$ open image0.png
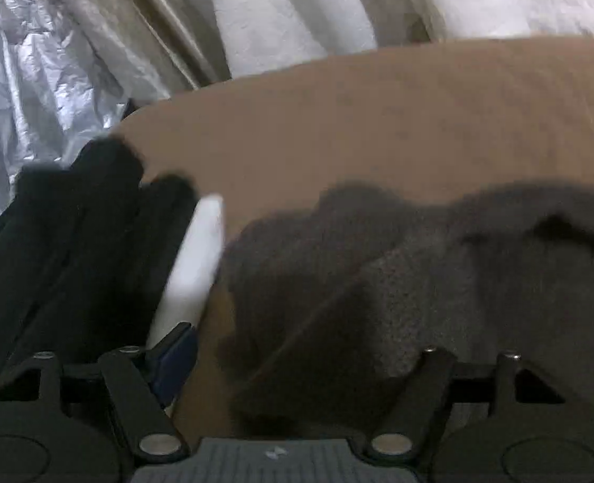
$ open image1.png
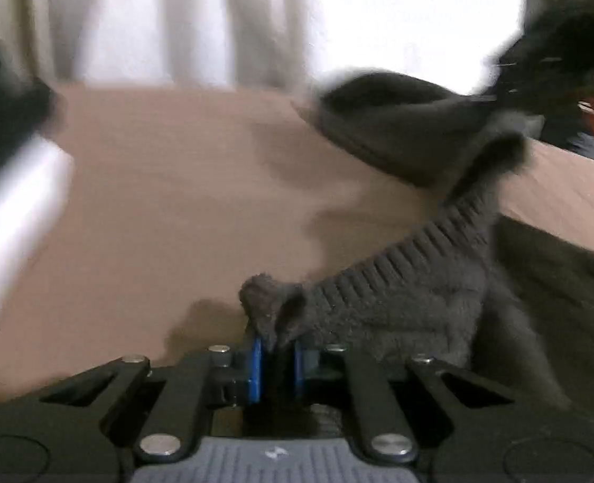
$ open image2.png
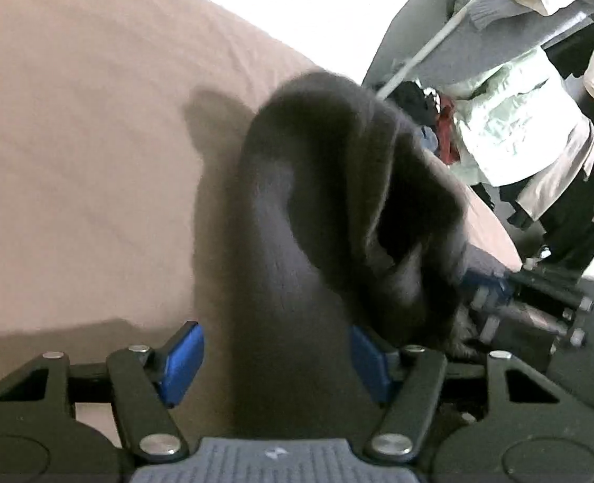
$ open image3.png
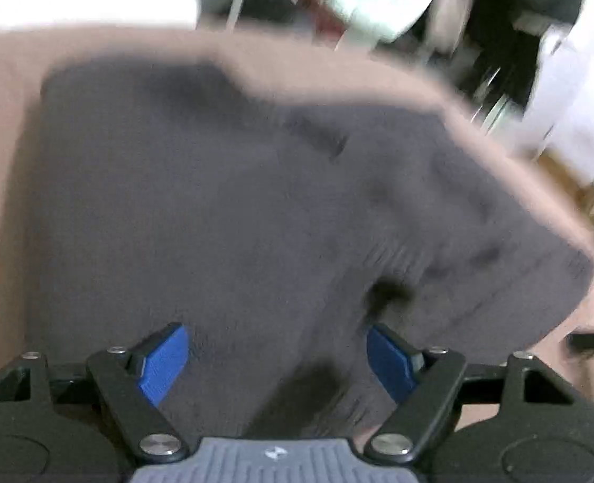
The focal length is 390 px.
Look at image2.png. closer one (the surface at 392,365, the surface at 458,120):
The surface at 392,365.
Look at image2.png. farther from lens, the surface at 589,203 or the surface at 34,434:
The surface at 589,203.
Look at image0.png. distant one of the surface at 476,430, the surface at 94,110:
The surface at 94,110.
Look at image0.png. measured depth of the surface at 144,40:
37 inches.
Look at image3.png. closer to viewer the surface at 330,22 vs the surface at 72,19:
The surface at 72,19.
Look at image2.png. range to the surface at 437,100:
44 inches.
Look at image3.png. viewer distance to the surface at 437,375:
3 inches.
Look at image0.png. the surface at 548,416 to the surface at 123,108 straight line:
45 inches.
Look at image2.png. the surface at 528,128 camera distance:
43 inches.
